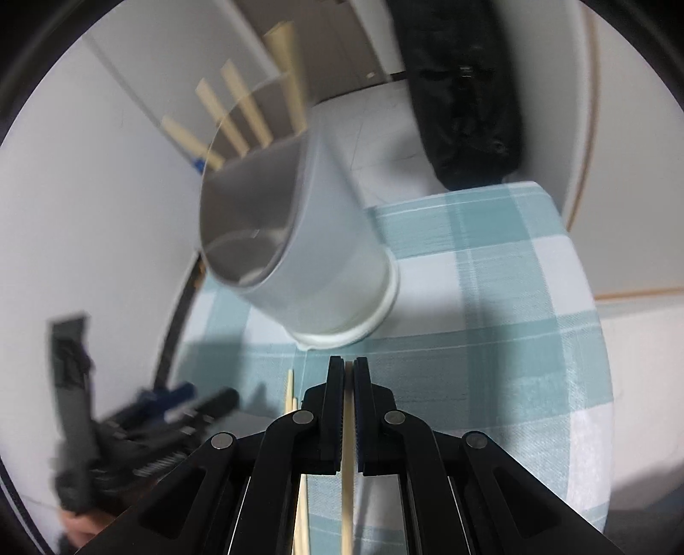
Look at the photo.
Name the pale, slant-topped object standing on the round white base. It is a container holding several thin wooden sticks.
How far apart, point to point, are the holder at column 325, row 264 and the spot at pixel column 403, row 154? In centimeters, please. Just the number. 108.0
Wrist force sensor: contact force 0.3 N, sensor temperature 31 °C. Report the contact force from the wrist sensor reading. 0.3 N
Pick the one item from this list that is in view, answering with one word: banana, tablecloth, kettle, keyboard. Tablecloth
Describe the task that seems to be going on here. The gripper seems to be picking up thin wooden sticks from the table, likely to put them in the container.
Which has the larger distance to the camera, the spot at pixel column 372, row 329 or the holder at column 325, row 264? spot at pixel column 372, row 329
